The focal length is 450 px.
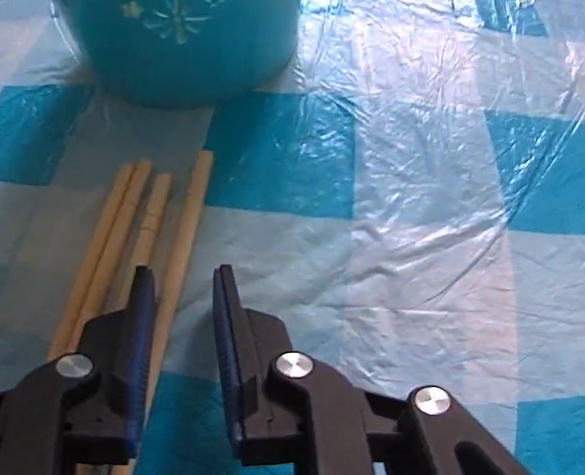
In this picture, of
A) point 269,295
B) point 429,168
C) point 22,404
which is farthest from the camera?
point 429,168

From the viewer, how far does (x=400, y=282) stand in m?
0.135

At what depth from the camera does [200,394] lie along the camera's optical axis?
118mm

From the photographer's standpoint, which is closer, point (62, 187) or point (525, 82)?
point (62, 187)

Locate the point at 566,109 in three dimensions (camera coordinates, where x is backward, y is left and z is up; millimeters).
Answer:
(-170, -128, 50)

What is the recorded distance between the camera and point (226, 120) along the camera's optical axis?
0.166m

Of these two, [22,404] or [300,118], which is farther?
[300,118]

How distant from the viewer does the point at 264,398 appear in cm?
7.9

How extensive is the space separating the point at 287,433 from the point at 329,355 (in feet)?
0.174

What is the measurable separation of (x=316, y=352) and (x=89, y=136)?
0.120 metres

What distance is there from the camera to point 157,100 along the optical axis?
6.45 inches

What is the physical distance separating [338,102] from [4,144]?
142mm

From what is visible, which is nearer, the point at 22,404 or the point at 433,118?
the point at 22,404

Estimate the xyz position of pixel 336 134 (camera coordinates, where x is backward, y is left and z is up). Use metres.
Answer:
(-0.163, -0.017, 0.037)

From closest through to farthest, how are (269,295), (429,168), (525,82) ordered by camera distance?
1. (269,295)
2. (429,168)
3. (525,82)

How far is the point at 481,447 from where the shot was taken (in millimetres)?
66

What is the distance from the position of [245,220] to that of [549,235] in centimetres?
10.9

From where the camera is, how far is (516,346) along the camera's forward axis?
12.4cm

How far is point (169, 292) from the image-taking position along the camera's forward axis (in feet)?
0.430

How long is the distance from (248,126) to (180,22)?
1.88 inches

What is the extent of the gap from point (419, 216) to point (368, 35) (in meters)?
0.097

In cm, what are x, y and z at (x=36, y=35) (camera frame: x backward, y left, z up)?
(-19.5, 13.6, 10.9)

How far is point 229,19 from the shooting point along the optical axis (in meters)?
0.137
